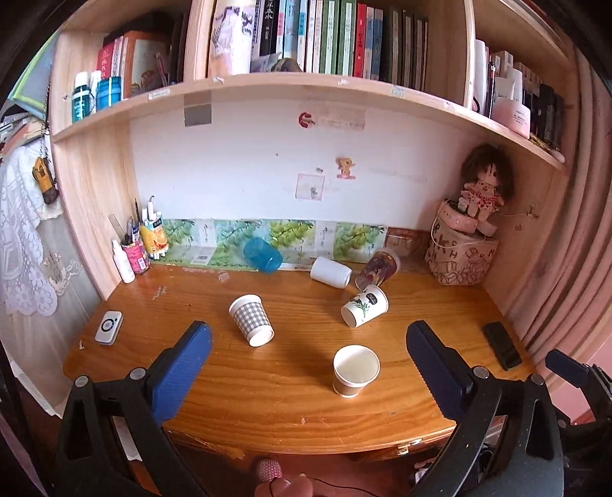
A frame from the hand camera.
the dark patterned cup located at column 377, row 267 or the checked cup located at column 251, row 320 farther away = The dark patterned cup
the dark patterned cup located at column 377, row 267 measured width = 6.5 centimetres
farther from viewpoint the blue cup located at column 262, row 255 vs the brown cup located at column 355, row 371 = The blue cup
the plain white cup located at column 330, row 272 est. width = 6.1 centimetres
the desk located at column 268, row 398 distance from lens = 34.1 centimetres
